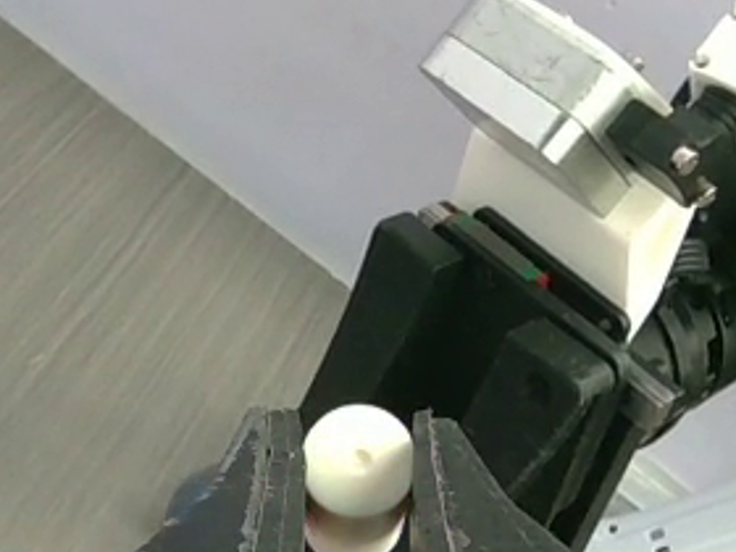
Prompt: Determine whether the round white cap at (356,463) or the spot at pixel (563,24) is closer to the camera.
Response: The round white cap at (356,463), it seems.

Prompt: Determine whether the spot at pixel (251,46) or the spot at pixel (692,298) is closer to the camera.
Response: The spot at pixel (692,298), it seems.

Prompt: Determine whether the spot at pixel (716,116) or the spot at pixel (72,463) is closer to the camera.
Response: The spot at pixel (716,116), it seems.

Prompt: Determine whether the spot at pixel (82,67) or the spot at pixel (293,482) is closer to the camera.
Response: The spot at pixel (293,482), it seems.

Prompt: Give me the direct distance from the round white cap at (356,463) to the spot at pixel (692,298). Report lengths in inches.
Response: 7.3 inches

